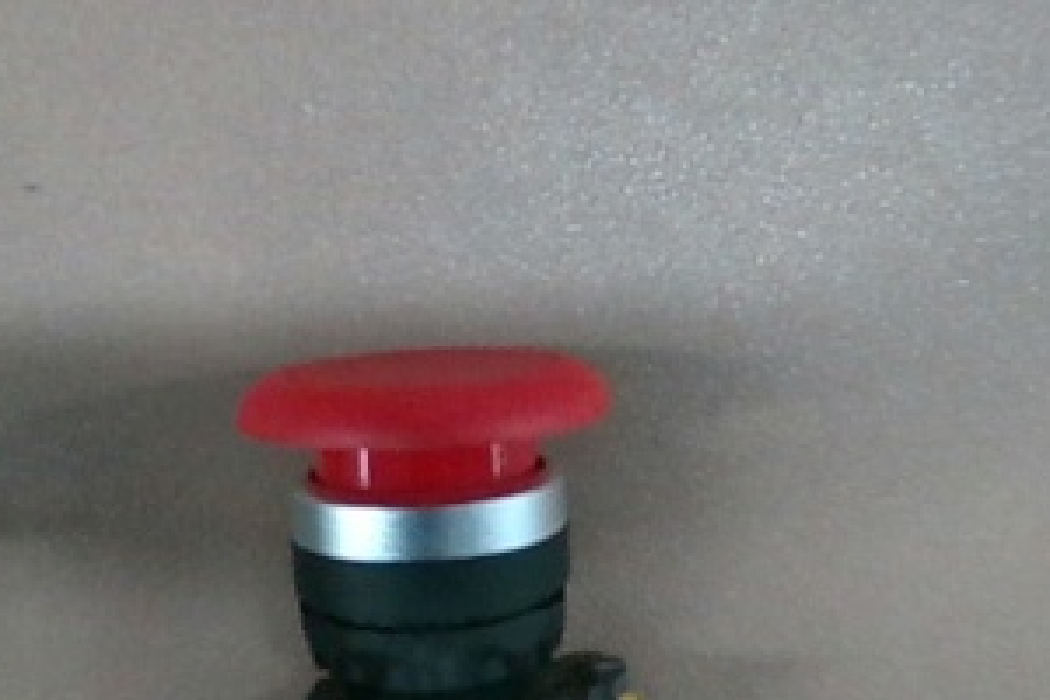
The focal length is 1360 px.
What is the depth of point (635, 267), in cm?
16.2
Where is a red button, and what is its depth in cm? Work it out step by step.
Location: (425, 414)
Endpoints: (239, 425), (586, 425)
Size in pixels = 586 - 239 = 347 px
Actual size ~ 3.8 cm
Depth = focal length * actual size / size in pixels = 1360 * 3.8 / 347 = 14.9 cm
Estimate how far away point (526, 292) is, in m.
0.162
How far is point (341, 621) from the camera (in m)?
0.145
